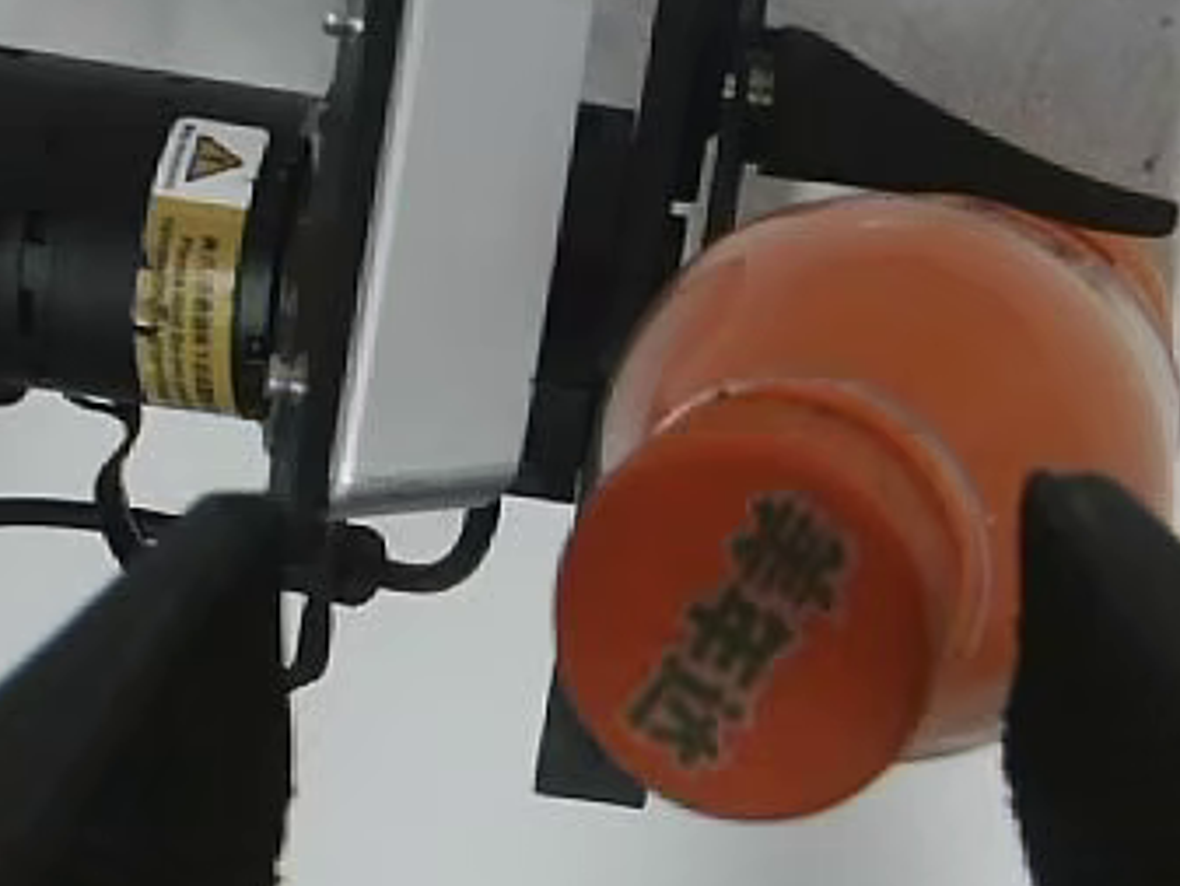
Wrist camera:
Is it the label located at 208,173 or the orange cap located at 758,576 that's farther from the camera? The label.
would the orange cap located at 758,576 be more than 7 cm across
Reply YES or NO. NO.
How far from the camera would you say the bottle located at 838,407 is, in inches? ~5.4 in.
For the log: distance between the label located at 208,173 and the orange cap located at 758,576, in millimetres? ~170 mm.
